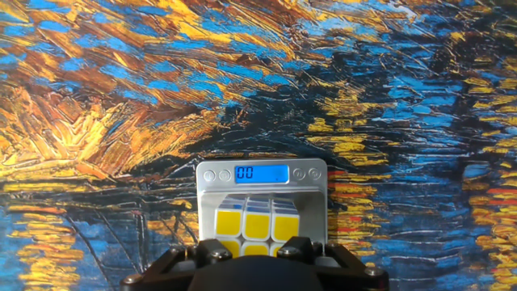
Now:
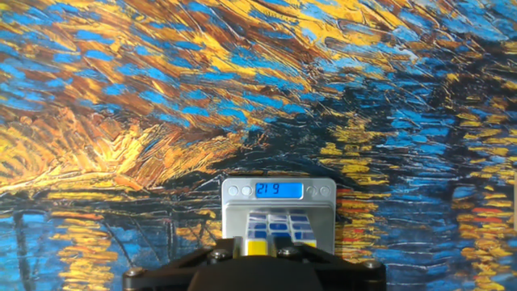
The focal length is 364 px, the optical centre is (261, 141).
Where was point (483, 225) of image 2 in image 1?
[500, 209]
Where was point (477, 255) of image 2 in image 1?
[495, 244]
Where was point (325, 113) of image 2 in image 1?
[311, 84]
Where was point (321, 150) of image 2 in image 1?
[309, 127]
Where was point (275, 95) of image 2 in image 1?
[253, 65]
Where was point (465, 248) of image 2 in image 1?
[481, 236]
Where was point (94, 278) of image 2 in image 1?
[59, 280]
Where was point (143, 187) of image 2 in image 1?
[108, 176]
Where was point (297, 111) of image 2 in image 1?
[280, 83]
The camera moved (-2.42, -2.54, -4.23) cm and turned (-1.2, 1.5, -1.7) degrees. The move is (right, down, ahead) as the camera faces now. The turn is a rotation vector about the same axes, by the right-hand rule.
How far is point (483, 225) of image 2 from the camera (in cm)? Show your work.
Same point in image 1: (500, 209)
Lens distortion: small
Corrected for the turn = (500, 209) rotated by (1.2, -1.5, 1.7) degrees = (484, 207)
Shift in y = 207 - 225 = -18 px
Pixels from centre = 207 - 141 = 66 px
Depth = (focal length * move down - pixels from centre * move ahead) / shift = (364 * (-2.54) - 66 * (-4.23)) / (-18) = (-924.56 - (-279.18)) / (-18) = -645.38 / (-18) = 35.9 cm
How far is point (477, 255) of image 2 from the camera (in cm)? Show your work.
Same point in image 1: (495, 244)
Lens distortion: small
Corrected for the turn = (495, 244) rotated by (1.2, -1.5, 1.7) degrees = (477, 241)
Shift in y = 241 - 255 = -14 px
Pixels from centre = 241 - 141 = 100 px
Depth = (focal length * move down - pixels from centre * move ahead) / shift = (364 * (-2.54) - 100 * (-4.23)) / (-14) = (-924.56 - (-423)) / (-14) = -501.56 / (-14) = 35.8 cm
